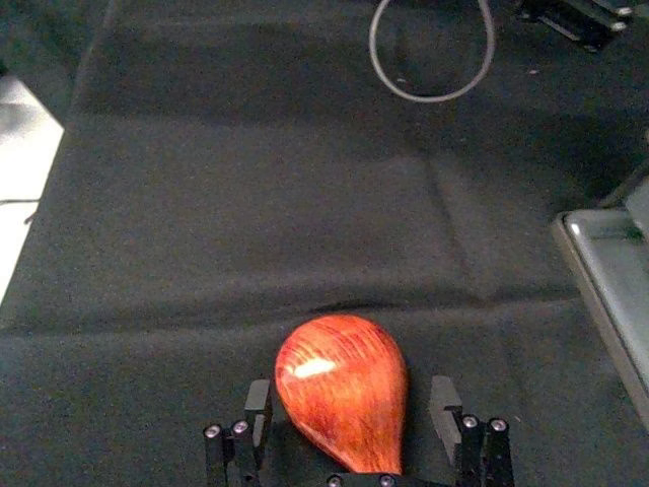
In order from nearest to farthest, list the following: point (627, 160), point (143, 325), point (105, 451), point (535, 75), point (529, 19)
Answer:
point (105, 451), point (143, 325), point (529, 19), point (627, 160), point (535, 75)

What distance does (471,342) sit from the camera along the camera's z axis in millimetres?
224

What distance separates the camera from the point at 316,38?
348mm

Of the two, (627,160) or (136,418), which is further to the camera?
(627,160)

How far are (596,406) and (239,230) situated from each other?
221mm

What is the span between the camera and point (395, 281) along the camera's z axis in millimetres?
241

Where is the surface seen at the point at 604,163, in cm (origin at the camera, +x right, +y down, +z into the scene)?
(21.2, -6.1, 29.9)

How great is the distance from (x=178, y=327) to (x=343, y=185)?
13.8 centimetres

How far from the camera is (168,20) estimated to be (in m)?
0.335

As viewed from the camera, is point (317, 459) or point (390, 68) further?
point (390, 68)

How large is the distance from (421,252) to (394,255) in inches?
0.69

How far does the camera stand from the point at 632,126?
32.0 centimetres

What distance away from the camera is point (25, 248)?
0.228m

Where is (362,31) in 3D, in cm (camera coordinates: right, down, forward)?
(3.5, -19.3, 36.0)

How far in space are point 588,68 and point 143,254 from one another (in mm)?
402

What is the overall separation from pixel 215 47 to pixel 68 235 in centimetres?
19.3

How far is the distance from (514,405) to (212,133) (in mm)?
253

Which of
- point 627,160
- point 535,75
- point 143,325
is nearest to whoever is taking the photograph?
point 143,325

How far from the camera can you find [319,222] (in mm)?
256

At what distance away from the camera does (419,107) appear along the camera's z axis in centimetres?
32.0

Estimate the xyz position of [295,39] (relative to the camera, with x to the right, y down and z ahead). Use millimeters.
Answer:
(-24, -178, 344)

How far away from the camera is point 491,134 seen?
12.20 inches

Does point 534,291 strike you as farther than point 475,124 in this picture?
No
